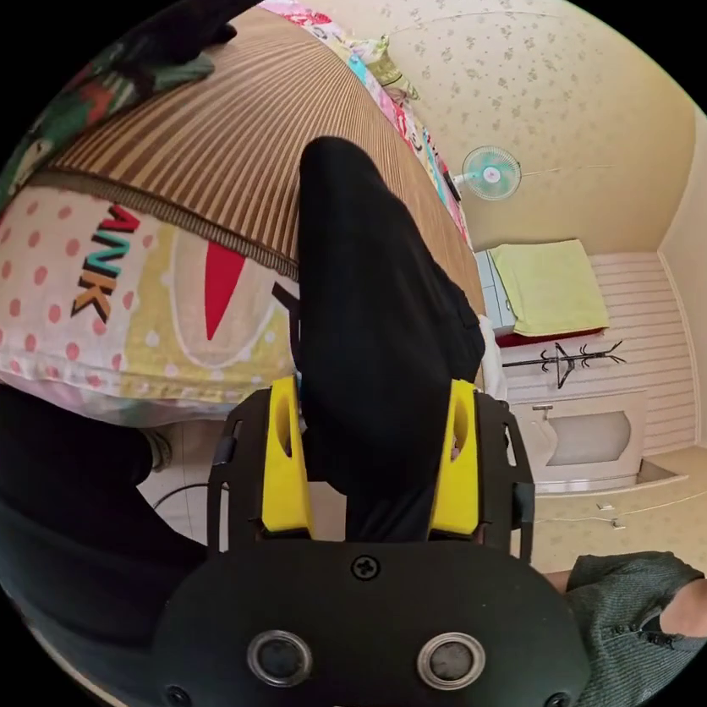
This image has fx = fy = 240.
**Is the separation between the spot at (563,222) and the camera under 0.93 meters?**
No.

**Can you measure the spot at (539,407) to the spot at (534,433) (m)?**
0.3 meters.

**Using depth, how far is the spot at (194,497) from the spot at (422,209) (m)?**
1.1 meters.

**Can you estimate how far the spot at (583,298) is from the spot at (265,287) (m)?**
2.7 meters.

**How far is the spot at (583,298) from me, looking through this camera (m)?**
1.6 meters.

